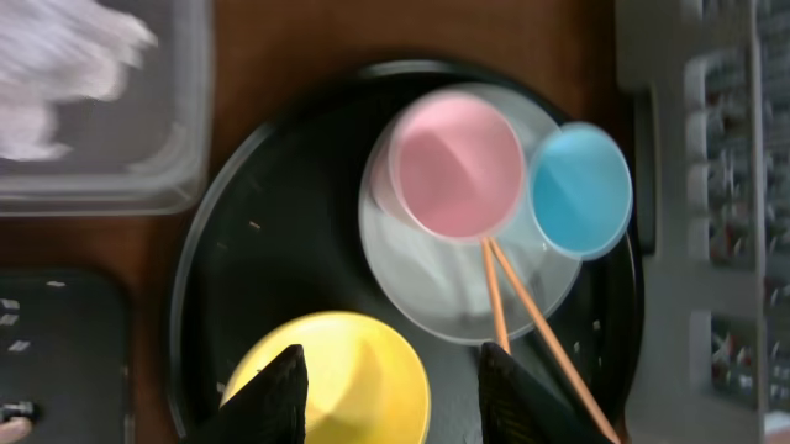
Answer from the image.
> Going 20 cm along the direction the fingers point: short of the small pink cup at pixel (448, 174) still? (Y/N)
N
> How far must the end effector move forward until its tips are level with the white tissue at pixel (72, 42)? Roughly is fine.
roughly 15 cm
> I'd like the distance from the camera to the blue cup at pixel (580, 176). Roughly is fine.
roughly 25 cm
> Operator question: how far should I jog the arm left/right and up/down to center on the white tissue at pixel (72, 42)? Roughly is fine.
left: 16 cm, then up: 7 cm
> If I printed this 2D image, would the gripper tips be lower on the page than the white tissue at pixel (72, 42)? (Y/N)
Y
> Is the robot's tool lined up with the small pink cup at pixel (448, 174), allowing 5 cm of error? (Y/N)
Y
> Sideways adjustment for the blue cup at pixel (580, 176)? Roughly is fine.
right: 12 cm
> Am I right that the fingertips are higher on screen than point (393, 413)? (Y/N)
Y
